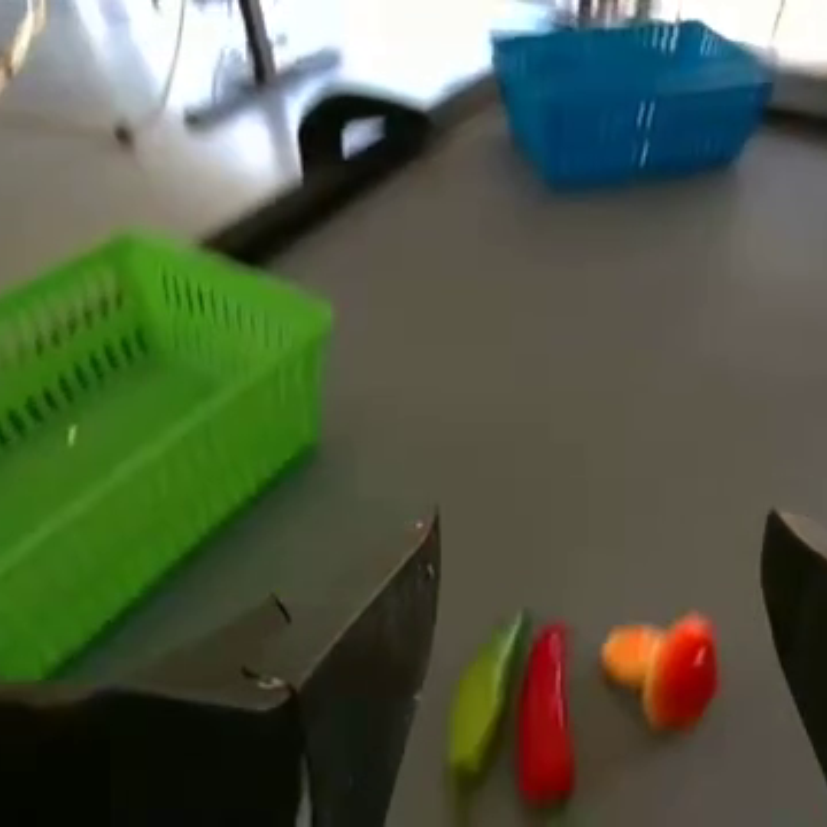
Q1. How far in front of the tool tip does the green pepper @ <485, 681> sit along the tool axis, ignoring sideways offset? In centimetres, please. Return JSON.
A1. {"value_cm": 7.2}

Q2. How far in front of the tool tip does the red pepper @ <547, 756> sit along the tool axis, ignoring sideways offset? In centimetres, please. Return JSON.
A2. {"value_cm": 5.3}

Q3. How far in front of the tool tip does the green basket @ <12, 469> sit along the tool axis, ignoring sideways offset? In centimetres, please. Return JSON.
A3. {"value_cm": 15.2}

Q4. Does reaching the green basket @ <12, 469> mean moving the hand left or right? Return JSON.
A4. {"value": "left"}

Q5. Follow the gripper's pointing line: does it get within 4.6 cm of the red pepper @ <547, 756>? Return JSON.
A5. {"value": false}

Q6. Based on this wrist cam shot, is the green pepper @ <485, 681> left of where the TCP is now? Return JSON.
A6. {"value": true}

